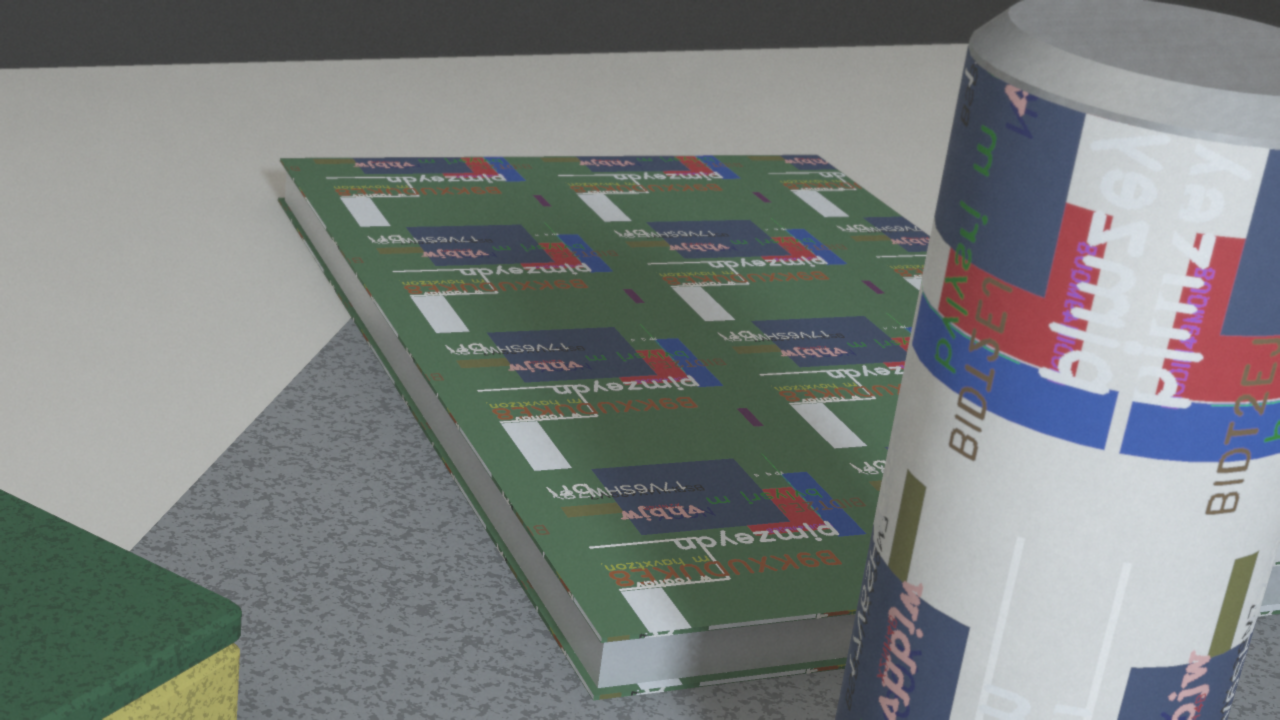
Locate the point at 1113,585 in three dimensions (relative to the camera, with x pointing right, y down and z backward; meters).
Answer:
(0.059, 0.028, -0.237)

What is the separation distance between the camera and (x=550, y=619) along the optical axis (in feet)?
1.140

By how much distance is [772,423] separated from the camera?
1.340 ft

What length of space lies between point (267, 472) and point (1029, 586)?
0.192m

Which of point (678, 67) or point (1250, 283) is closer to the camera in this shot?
point (1250, 283)

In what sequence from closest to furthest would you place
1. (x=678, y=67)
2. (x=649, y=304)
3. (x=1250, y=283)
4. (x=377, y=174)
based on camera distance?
1. (x=1250, y=283)
2. (x=649, y=304)
3. (x=377, y=174)
4. (x=678, y=67)

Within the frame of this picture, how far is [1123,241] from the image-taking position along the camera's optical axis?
0.221m

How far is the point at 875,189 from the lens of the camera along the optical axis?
609 mm

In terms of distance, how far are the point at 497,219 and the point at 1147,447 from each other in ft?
0.964

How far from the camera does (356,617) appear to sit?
0.342m

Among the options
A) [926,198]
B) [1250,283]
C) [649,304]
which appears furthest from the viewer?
[926,198]

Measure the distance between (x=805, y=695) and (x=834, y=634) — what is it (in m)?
0.014

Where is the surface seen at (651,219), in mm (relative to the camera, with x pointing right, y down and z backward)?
(3, -38, -518)

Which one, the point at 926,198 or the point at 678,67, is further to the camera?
the point at 678,67

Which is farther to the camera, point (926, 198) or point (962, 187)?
point (926, 198)

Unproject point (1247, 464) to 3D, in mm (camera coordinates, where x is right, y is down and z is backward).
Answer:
(74, 13, -234)

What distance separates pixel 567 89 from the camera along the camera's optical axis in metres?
0.669

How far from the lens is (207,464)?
1.271 feet

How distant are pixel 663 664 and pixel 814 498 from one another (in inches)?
2.40

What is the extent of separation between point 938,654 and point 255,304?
256 mm

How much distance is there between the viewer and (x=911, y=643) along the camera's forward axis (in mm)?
254

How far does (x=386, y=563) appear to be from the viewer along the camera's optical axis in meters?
0.360

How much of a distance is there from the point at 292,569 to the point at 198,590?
0.063m
